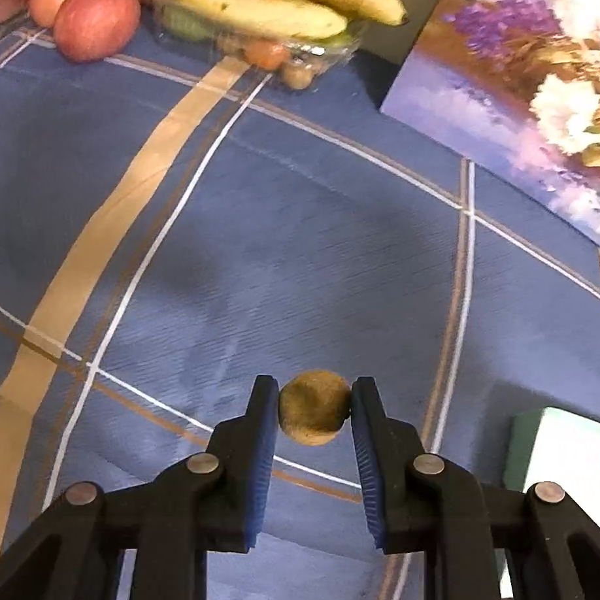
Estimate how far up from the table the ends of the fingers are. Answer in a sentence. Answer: The tool tip's height over the table is 3.3 inches.
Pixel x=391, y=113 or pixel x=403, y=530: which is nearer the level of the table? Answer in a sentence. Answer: Of pixel x=391, y=113 and pixel x=403, y=530, pixel x=391, y=113 is lower.
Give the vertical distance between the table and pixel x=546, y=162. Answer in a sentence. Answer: Measured up from the table, pixel x=546, y=162 is at 1.5 inches.
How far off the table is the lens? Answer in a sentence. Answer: The lens's height over the table is 8.3 inches.
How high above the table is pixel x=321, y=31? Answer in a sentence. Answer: Measured up from the table, pixel x=321, y=31 is at 2.1 inches.
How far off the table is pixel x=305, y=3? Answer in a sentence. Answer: Relative to the table, the height of pixel x=305, y=3 is 2.5 inches.
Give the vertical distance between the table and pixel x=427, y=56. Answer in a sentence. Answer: Relative to the table, the height of pixel x=427, y=56 is 2.6 inches.
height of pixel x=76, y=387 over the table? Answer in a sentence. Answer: Measured up from the table, pixel x=76, y=387 is at 0.0 inches.
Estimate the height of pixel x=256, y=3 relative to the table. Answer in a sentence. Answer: Measured up from the table, pixel x=256, y=3 is at 2.4 inches.
